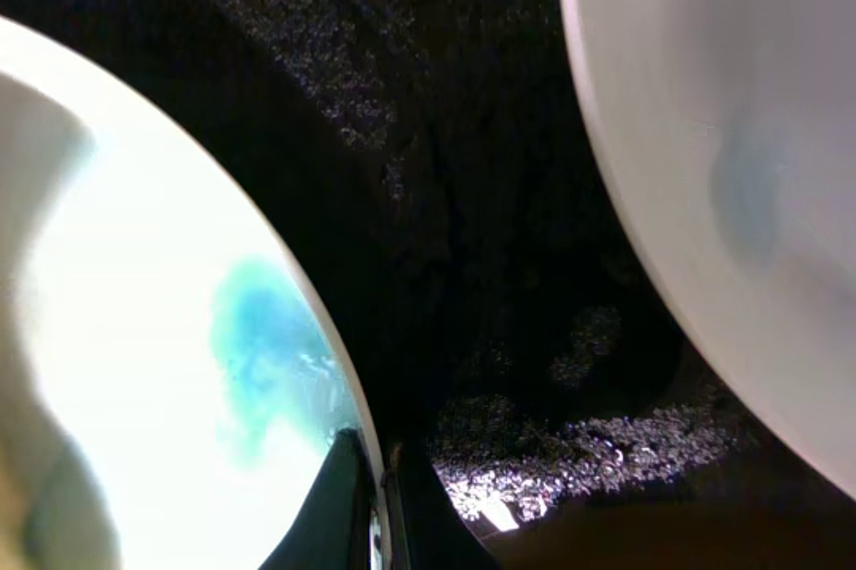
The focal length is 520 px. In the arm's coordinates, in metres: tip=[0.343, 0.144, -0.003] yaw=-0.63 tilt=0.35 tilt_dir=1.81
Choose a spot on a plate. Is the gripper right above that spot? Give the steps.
Plate: pixel (99, 396)
Spot straight below the gripper: (362, 471)
Gap right in the image ≈ -0.059 m
Gap up in the image ≈ 0.006 m
Image right, in the arm's axes = (cos(yaw), sin(yaw)) = (cos(-0.63), sin(-0.63)) = (0.808, -0.589)
Image up, in the arm's axes = (-sin(yaw), cos(yaw)) = (0.589, 0.808)
Move = gap right × image right + gap up × image up = -0.059 × (0.808, -0.589) + 0.006 × (0.589, 0.808) = (-0.044, 0.040) m
Goal = tip + move = (0.343, 0.144) + (-0.044, 0.040) = (0.299, 0.184) m
Length of the move = √((-0.044)² + 0.040²) = 0.059 m
Lined up (within 0.02 m)? 0.059 ≥ 0.02, so no
